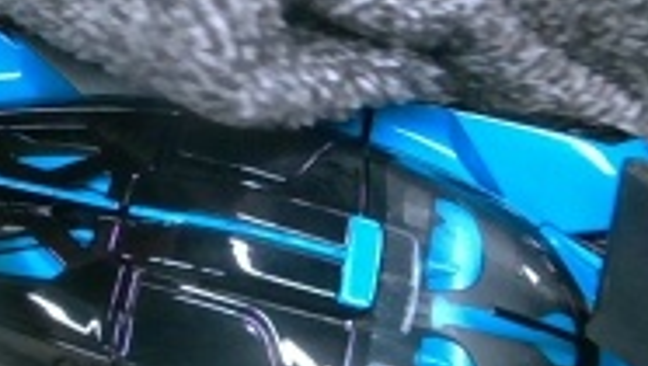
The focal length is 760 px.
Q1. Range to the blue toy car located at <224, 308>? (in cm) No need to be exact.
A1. 8 centimeters

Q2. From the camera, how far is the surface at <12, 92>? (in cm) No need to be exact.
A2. 9 centimeters

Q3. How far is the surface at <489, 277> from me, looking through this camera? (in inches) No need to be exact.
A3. 4 inches

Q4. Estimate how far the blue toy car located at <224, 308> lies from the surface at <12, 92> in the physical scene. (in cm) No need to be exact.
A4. 4 centimeters

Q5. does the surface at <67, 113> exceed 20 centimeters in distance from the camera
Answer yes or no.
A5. no

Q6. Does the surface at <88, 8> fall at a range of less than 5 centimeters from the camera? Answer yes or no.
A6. no

